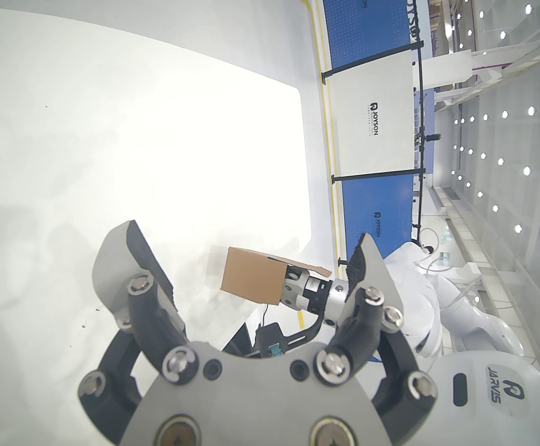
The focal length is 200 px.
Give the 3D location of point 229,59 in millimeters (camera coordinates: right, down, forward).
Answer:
(-265, -1083, 1308)

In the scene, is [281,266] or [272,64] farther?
[272,64]

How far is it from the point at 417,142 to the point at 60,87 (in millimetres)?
3312

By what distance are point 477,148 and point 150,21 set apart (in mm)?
6407

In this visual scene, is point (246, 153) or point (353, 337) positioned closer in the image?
point (353, 337)

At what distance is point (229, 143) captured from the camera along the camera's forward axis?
0.435 meters

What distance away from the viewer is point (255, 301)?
335mm

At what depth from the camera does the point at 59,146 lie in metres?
0.197

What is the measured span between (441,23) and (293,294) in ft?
19.980

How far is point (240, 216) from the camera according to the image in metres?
0.482

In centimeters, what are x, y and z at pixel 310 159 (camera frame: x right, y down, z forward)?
(49.3, -77.8, 253.2)

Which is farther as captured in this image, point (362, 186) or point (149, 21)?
point (362, 186)

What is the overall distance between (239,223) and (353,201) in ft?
10.097

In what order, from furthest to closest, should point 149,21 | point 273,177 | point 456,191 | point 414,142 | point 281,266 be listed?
point 456,191 → point 414,142 → point 149,21 → point 273,177 → point 281,266

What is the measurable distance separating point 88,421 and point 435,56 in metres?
6.170

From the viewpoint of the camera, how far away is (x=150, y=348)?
6.1cm

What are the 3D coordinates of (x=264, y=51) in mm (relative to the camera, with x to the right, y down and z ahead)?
(-40, -1416, 1646)

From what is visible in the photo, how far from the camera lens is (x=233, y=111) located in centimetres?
44.1

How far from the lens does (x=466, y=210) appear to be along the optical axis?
4.985 metres

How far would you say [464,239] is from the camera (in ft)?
15.574

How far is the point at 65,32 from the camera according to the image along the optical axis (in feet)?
0.613

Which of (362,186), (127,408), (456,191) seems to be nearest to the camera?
(127,408)

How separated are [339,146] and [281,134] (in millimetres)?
2767
